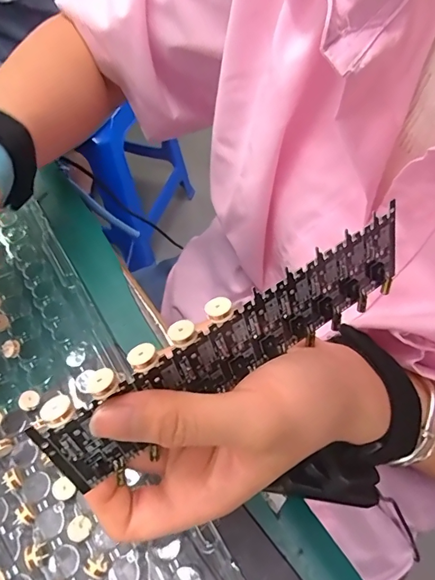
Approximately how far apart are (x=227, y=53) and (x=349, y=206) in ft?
0.362

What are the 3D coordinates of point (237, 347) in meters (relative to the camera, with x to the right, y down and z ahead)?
(0.008, 0.023, 0.167)

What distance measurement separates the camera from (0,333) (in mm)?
251

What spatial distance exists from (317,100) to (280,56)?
0.104 ft

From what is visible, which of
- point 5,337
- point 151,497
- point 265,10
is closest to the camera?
point 151,497

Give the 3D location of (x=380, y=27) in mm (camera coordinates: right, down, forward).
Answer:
(61, -98, 158)

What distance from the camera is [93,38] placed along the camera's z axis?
283mm

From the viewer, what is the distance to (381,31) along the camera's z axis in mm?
158

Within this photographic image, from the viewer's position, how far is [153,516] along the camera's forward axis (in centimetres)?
16.1

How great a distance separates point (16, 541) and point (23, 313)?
123mm

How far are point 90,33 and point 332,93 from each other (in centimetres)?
17.1

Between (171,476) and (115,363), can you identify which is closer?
(171,476)

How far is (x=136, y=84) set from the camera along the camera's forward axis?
11.53 inches

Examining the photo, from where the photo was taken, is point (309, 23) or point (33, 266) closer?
point (309, 23)

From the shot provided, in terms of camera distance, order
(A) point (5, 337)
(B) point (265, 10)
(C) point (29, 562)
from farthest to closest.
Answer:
(A) point (5, 337) > (B) point (265, 10) > (C) point (29, 562)

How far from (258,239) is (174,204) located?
3.329 feet

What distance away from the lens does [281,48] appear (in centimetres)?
20.4

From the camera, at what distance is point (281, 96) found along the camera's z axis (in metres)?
0.211

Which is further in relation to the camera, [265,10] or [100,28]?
[100,28]

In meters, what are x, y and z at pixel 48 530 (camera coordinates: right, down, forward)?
(-0.077, 0.110, 0.192)

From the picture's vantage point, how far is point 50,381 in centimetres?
23.1

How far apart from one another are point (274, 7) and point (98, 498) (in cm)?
24.3

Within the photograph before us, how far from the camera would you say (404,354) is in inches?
8.60
